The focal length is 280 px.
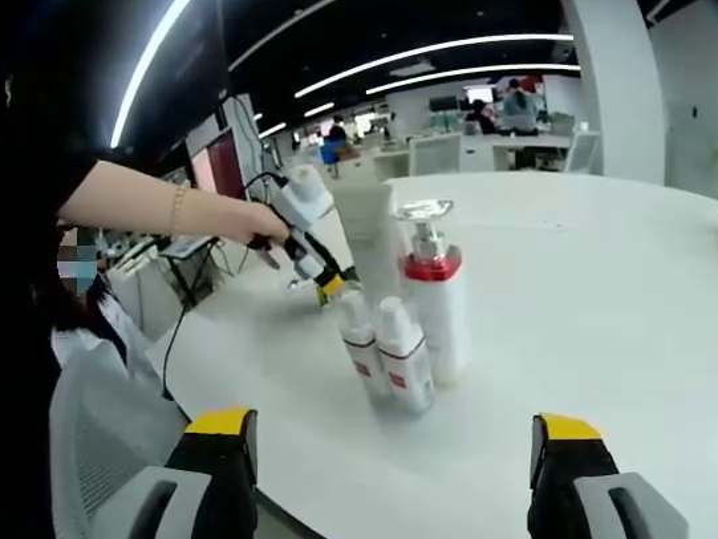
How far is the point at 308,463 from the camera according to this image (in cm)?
20.2

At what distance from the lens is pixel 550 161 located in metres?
2.524

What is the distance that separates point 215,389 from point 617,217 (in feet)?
2.790

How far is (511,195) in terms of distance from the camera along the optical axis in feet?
2.253

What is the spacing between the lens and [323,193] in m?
0.379

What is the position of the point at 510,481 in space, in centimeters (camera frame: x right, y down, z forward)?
(10.8, 15.6, 13.9)

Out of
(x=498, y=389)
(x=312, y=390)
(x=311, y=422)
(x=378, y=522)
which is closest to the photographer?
(x=378, y=522)

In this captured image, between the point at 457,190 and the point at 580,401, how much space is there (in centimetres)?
78.1

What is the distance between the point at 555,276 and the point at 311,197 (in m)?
0.363

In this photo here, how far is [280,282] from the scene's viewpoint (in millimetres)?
564

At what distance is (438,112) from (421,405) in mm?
5874

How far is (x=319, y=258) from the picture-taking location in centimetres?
38.8

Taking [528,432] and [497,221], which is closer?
[528,432]

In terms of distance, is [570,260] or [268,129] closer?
[570,260]

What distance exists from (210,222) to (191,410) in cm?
25.2

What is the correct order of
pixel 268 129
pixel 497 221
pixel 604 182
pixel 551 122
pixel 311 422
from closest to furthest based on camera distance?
pixel 311 422
pixel 497 221
pixel 604 182
pixel 551 122
pixel 268 129

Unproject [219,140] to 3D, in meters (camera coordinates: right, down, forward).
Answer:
(-0.414, -0.382, 0.687)

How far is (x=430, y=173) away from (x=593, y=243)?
1.628 metres

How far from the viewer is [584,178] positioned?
725mm

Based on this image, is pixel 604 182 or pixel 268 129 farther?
pixel 268 129

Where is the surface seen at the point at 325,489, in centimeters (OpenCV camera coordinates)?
(-3.2, 17.8, 17.7)

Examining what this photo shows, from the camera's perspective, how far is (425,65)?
4.554 m

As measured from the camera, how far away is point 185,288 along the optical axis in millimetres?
1499
